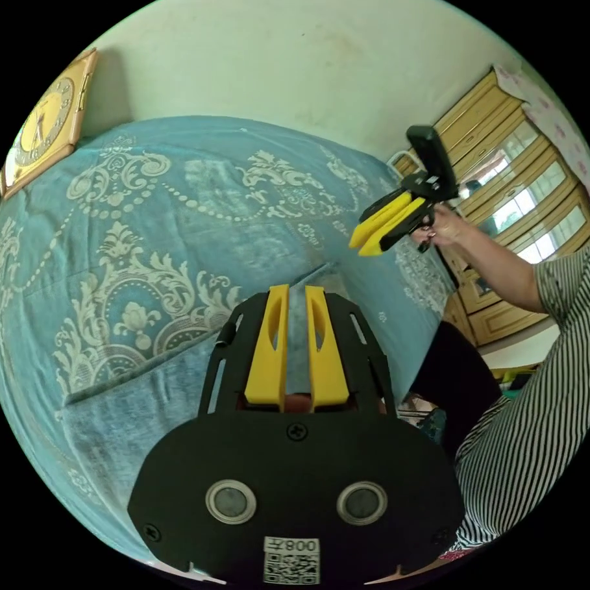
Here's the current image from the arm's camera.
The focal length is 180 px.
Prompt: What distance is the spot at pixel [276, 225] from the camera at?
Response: Approx. 16.3 in.

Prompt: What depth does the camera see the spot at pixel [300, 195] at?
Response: Approx. 20.0 in.

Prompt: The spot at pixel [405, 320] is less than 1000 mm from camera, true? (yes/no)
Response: Yes.

